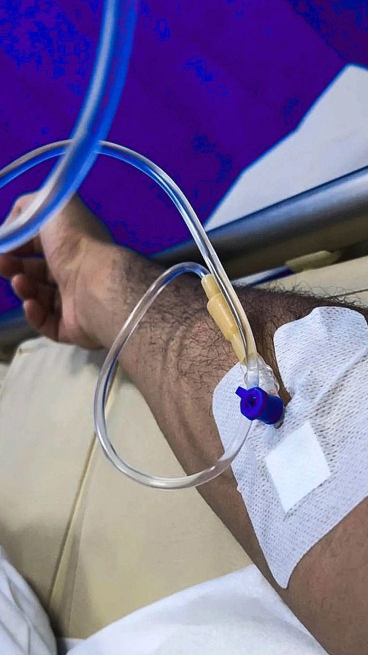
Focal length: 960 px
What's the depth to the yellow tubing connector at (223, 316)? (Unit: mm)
296 mm.
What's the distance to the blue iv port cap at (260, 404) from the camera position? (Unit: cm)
27.1 cm.
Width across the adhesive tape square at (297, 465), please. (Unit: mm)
19 mm.
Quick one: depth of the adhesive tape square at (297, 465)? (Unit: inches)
10.5 in.
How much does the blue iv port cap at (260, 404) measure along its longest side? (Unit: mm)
15 mm.
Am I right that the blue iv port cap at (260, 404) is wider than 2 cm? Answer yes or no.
No.
